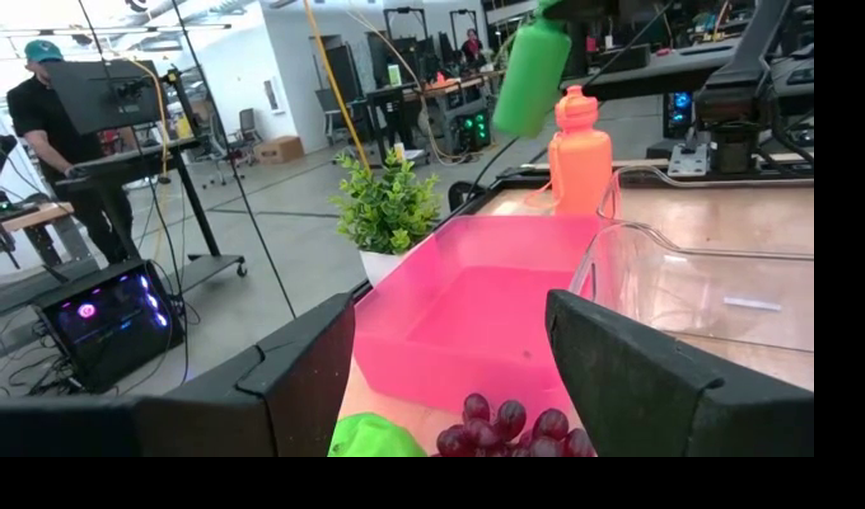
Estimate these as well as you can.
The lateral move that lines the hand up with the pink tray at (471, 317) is 52 mm to the right.
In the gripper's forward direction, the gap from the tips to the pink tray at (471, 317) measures 279 mm.
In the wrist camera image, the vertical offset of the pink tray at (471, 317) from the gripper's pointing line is 174 mm down.
